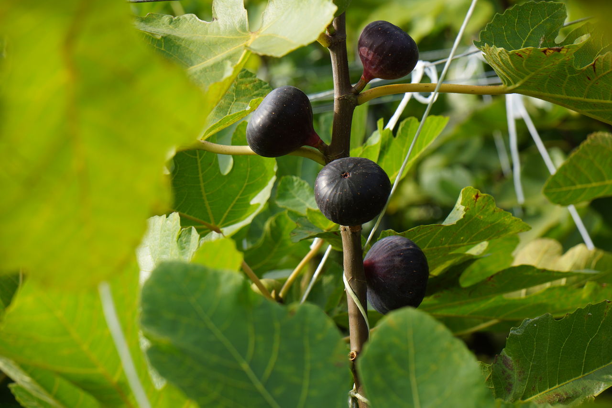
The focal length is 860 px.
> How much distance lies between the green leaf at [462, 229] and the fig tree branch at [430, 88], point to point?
10.2 centimetres
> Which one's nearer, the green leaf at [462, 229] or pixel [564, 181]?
the green leaf at [462, 229]
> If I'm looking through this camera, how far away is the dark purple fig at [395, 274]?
54.0 centimetres
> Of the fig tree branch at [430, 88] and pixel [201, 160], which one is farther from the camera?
pixel [201, 160]
